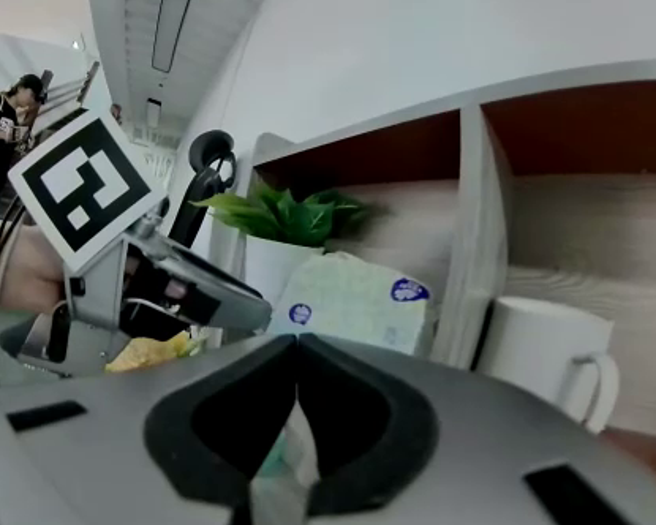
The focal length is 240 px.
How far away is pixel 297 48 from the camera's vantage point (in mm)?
548

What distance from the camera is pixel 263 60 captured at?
2.526 feet

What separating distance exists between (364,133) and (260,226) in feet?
0.543

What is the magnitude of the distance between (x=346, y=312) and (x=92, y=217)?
0.581ft

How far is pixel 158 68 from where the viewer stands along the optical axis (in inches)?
57.79

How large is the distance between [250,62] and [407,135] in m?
1.281

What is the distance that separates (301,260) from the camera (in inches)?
11.10

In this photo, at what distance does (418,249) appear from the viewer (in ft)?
0.905

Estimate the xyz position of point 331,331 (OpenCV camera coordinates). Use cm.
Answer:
(0.3, 5.6, 19.5)

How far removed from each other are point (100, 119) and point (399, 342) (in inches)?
8.43

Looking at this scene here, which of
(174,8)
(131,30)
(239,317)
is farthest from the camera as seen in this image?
(131,30)

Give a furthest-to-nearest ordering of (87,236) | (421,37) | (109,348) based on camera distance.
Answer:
(421,37) → (109,348) → (87,236)

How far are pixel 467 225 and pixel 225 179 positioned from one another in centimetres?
81.2

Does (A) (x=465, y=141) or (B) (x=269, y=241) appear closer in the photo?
(A) (x=465, y=141)

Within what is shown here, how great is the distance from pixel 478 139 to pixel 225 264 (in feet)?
2.530

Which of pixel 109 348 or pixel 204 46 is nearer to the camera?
pixel 109 348

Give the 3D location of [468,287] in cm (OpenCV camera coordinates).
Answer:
(7.1, 1.4, 11.7)

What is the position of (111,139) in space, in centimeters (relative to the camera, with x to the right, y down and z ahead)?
(-10.7, -5.7, 7.9)

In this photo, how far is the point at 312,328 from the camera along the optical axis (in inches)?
8.05

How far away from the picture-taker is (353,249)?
34.8 centimetres

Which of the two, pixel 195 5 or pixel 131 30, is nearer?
pixel 195 5

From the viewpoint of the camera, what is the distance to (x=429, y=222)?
0.875ft

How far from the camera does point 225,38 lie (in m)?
1.490
